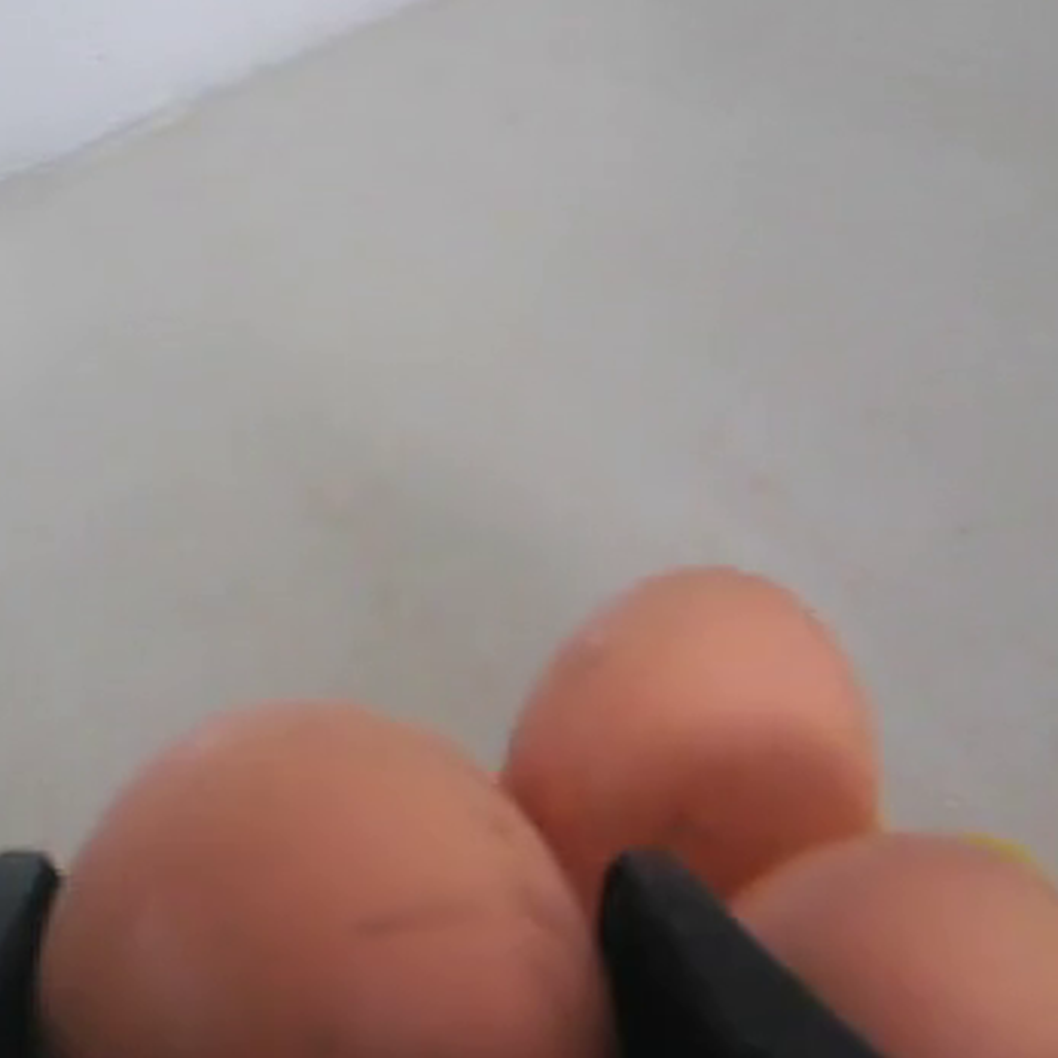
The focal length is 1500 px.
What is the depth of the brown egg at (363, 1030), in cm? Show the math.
True span ~ 3.7 cm
Endpoints: (44, 1030), (608, 1030)
Span in pixels = 608 - 44 = 564 px
Depth = focal length * true span / span in pixels = 1500 * 3.7 / 564 = 9.8 cm
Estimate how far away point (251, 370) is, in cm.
42.0
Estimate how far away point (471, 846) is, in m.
0.101
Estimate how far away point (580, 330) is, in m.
0.380
